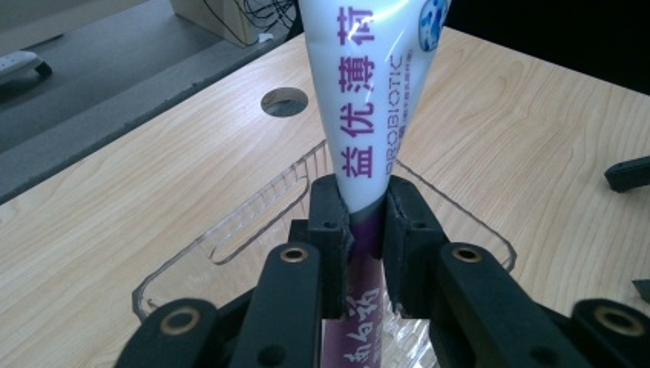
From the camera, how far is the spot at pixel (285,259)?
Answer: 7 cm
From the camera, how far is the spot at pixel (380,230)?
Answer: 9 cm
From the camera, how far is the spot at pixel (183,89)?
Answer: 135 cm
From the camera, how far is the spot at pixel (92,250)?
Answer: 25 cm
From the camera, how far is the spot at pixel (474,97)?
Answer: 34 cm
From the camera, how far is the spot at pixel (414,203)?
Answer: 9 cm
Camera-to-spot at pixel (83,172) range?
Answer: 29 cm
